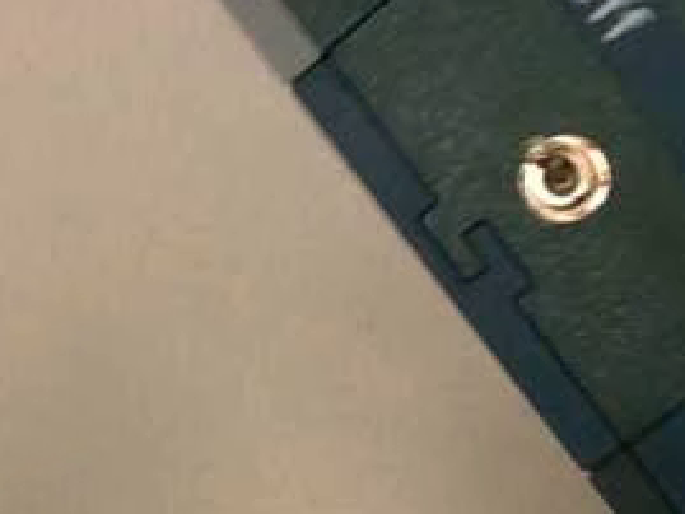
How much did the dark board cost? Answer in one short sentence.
I can't tell its price from the photo.
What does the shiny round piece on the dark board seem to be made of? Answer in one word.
Metal
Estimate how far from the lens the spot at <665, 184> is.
Close to 20.6 centimeters.
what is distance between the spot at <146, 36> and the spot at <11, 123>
~5.0 centimeters
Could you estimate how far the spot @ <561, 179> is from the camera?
Somewhere near 21.1 centimeters.
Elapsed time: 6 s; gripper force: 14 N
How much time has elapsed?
6 seconds
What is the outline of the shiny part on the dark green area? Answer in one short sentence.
It is round, like a ring.
